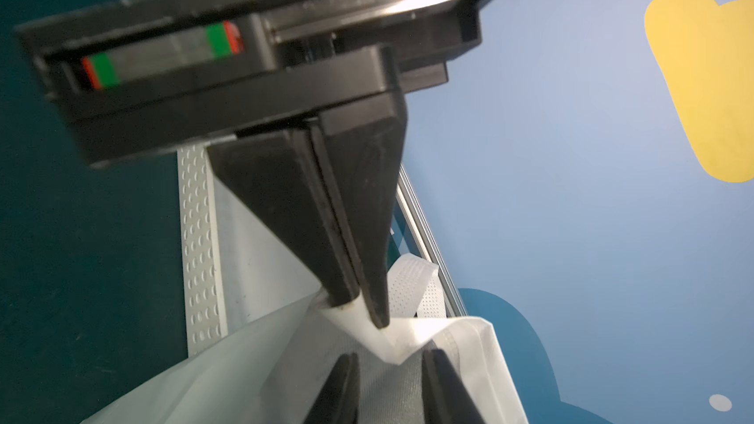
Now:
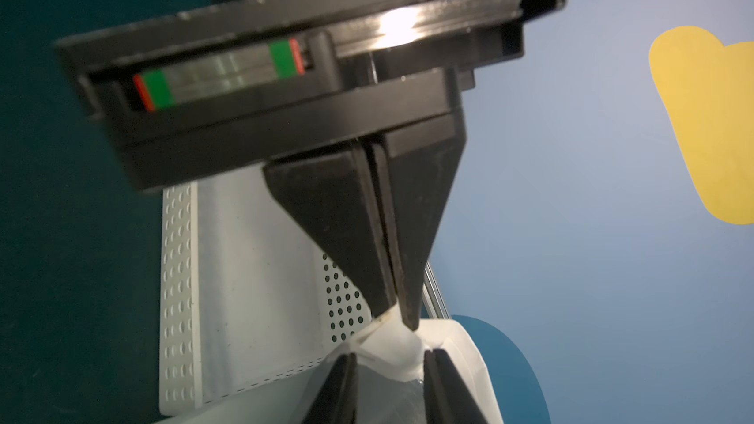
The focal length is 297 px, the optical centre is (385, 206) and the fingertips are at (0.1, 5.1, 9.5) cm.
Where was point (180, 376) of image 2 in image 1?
[205, 318]
